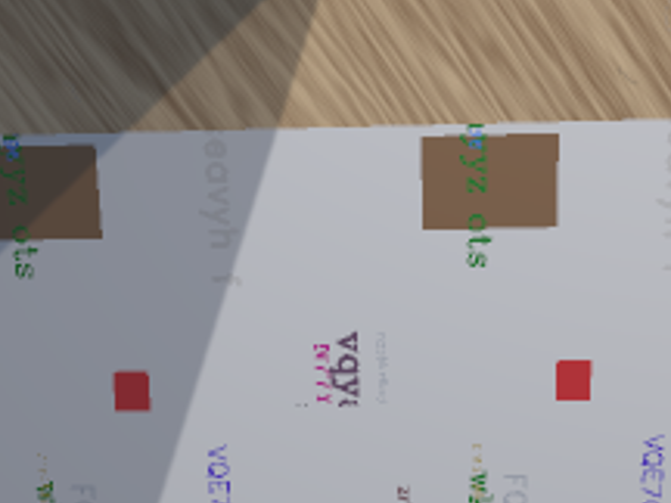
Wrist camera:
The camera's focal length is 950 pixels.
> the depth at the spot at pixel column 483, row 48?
It's roughly 24.0 centimeters from the lens.
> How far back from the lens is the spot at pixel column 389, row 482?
24.8 centimeters from the camera.
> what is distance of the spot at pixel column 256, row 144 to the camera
It's 24.3 centimeters away.
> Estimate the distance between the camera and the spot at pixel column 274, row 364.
24.7 centimeters from the camera.
